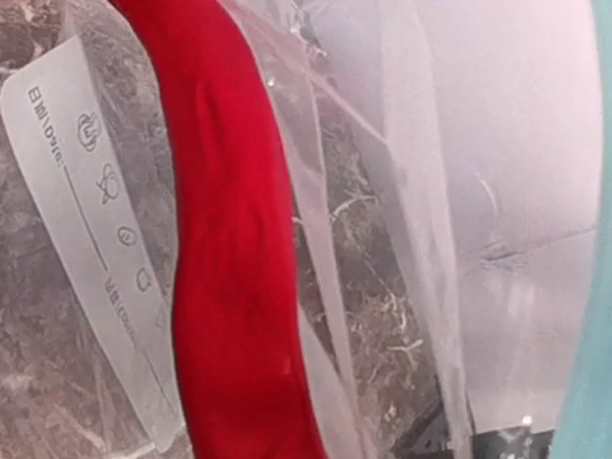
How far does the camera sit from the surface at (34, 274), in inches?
about 9.7 inches
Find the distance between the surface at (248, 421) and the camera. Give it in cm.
about 8.3 centimetres
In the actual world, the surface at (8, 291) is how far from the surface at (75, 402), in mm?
about 63 millimetres
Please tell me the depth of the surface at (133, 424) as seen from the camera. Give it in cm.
about 26.4 centimetres
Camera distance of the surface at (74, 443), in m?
about 0.232 metres
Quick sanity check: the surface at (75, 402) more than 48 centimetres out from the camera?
no
